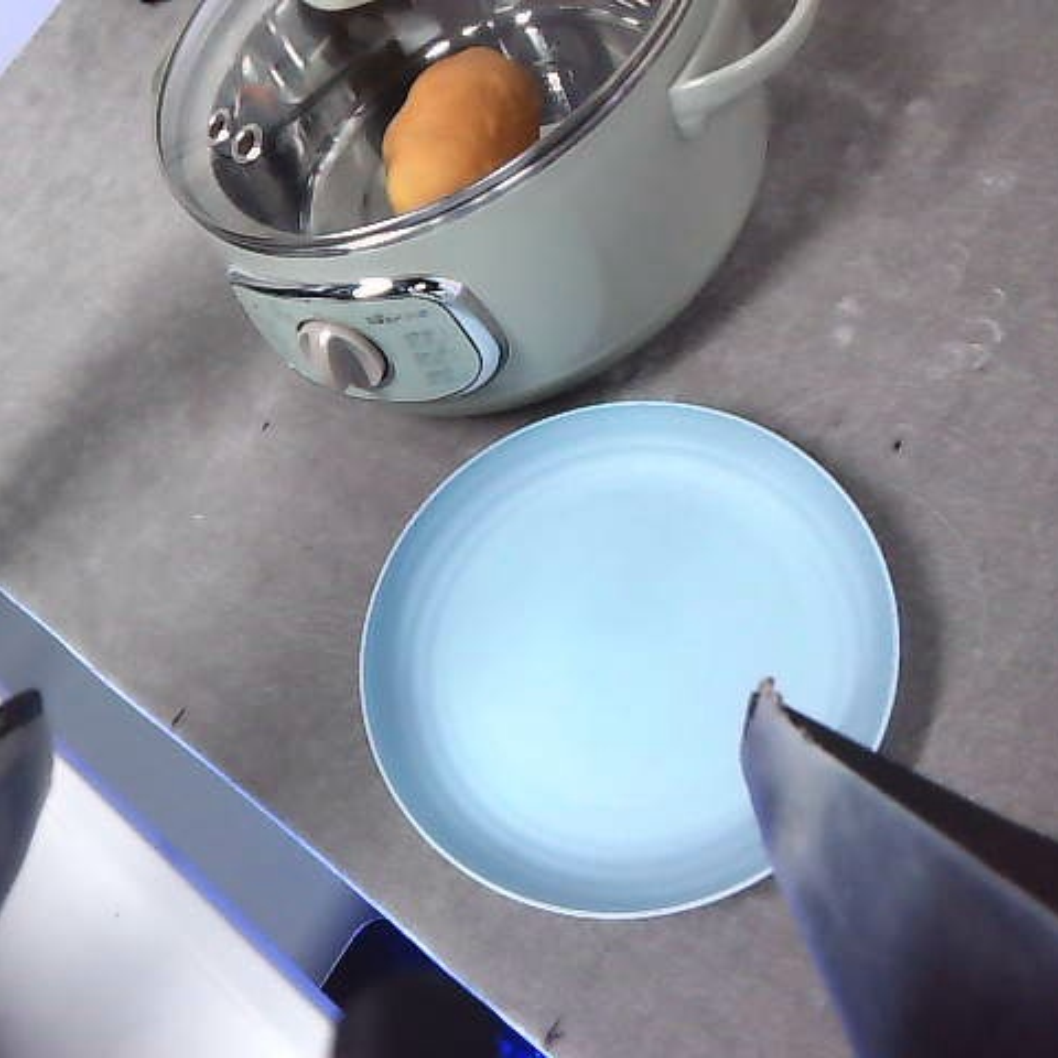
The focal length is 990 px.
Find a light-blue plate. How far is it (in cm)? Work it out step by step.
Position in the image: (587, 600)
Edges: (451, 858), (798, 450)
Apparent size = sqrt((798 - 451)**2 + (858 - 450)**2) = 536 px
True size ~ 20.0 cm
Distance from the camera = focal length * true size / apparent size = 990 * 20.0 / 536 = 36.9 cm
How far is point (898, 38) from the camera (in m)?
0.46
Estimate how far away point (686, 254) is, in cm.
39.8
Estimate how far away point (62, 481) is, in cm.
57.8
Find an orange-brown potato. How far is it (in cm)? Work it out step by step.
Position in the image: (468, 115)
Edges: (384, 157), (533, 82)
Apparent size = sqrt((533 - 384)**2 + (157 - 82)**2) = 167 px
True size ~ 7.1 cm
Distance from the camera = focal length * true size / apparent size = 990 * 7.1 / 167 = 42.1 cm
